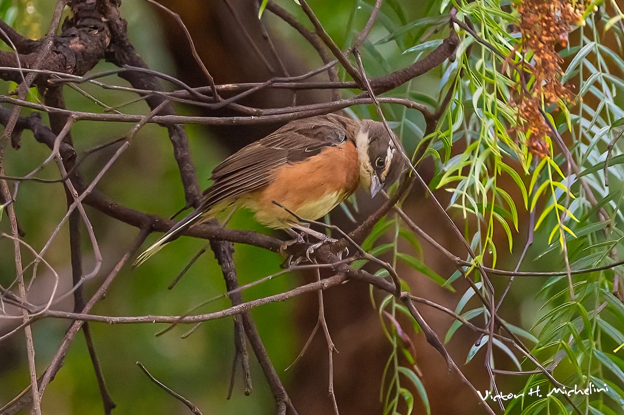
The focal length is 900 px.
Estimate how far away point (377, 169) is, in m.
0.416
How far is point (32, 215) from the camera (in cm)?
50.6
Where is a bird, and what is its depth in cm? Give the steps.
Pixel: (296, 175)
Endpoints: (133, 265), (395, 138)
Size in the image = sqrt((395 - 133)^2 + (265 - 138)^2) = 291 px
Actual size ≈ 13.6 cm
Depth = focal length * actual size / size in the image = 900 * 13.6 / 291 = 42.1 cm
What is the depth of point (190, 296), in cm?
51.2
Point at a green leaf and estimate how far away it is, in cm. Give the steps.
Pixel: (424, 269)
Endpoints: (398, 253), (454, 290)
Size in the image = sqrt((454 - 398)^2 + (290 - 253)^2) = 67 px
Actual size ≈ 2.8 cm
Depth = focal length * actual size / size in the image = 900 * 2.8 / 67 = 37.6 cm
